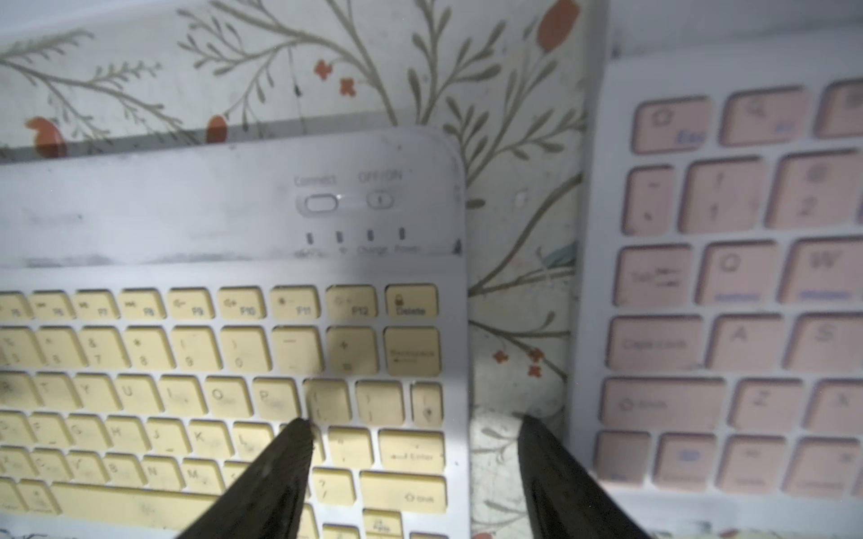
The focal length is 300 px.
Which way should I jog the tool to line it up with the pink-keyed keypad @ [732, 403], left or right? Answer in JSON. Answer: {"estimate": "right"}
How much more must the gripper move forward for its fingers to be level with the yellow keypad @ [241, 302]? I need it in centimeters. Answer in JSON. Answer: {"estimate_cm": 1.2}
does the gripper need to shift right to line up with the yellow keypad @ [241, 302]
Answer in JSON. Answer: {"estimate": false}
